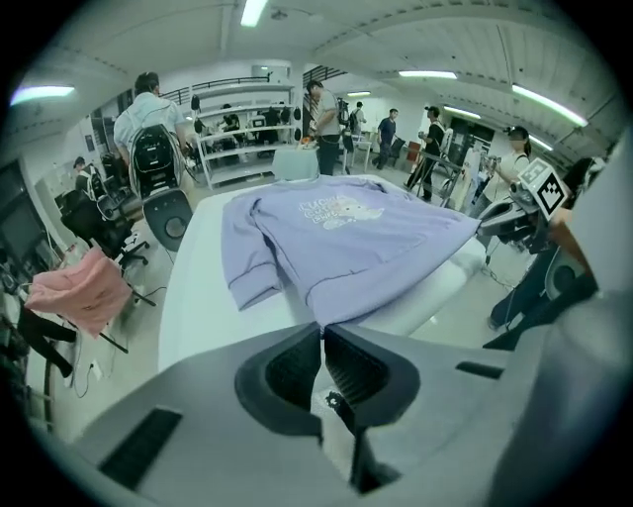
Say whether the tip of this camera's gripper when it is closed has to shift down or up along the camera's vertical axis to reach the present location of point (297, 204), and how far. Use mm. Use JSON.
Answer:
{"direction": "up", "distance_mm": 187}

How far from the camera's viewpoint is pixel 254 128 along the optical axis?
220.1cm

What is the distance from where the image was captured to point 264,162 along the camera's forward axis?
10.178 ft

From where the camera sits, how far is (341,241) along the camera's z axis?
30.2 centimetres

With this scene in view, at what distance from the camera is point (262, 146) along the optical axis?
2.662m

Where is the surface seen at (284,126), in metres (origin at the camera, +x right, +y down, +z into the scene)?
(-0.702, -2.437, 2.385)

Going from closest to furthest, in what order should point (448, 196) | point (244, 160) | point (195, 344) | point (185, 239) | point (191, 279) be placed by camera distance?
point (195, 344)
point (191, 279)
point (185, 239)
point (448, 196)
point (244, 160)

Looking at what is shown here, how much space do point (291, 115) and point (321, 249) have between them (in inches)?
133.65

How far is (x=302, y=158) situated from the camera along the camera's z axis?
6.715ft

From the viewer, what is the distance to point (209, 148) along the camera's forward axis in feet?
8.776

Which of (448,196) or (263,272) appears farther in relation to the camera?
(448,196)

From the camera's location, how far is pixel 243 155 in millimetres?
3409

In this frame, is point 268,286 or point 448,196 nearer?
point 268,286

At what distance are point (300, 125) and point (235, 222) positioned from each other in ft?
11.018

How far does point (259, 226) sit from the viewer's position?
1.038ft

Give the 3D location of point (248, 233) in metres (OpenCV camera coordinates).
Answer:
(-0.152, -0.037, 0.299)

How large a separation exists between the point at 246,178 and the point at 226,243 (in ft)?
10.716

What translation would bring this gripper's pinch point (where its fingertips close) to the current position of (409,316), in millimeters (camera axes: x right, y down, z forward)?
(135, 52, 97)

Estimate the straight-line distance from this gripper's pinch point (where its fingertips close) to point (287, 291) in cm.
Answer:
13.5

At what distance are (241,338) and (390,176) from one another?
437.4cm

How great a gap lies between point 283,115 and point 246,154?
1.822m

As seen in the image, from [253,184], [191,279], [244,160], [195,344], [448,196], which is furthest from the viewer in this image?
[244,160]

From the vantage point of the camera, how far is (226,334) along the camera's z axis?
172 millimetres

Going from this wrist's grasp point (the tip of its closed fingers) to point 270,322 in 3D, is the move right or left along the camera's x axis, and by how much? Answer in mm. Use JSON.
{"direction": "left", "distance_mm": 78}

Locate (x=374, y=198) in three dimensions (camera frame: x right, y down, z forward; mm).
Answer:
(178, -172, 461)

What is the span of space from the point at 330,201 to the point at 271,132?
3881 millimetres
